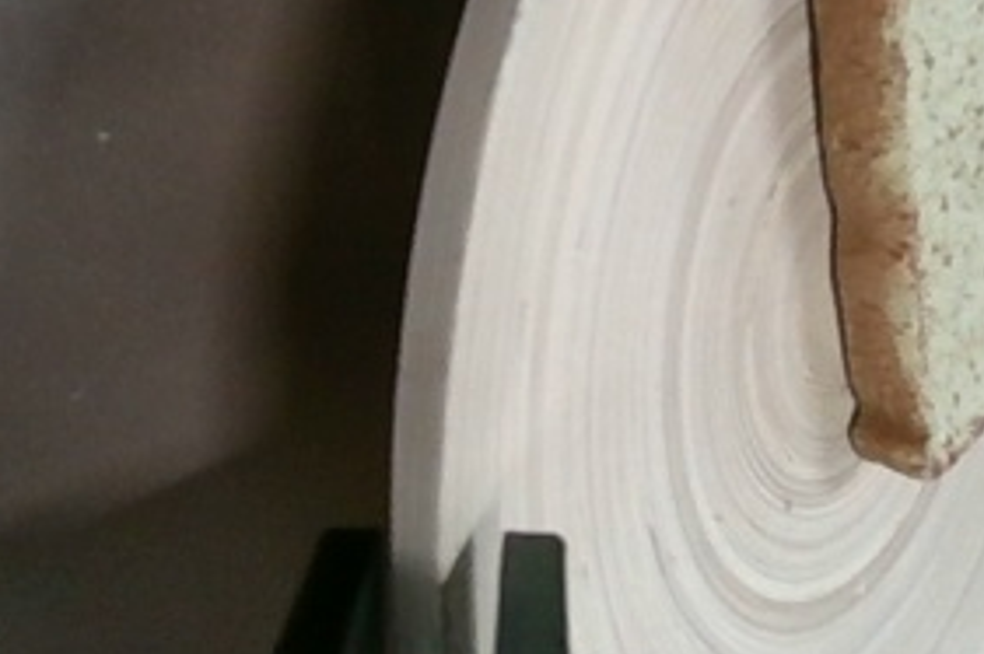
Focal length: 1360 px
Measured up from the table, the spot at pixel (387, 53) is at 0.0 centimetres.
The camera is 14.6 centimetres above the table.
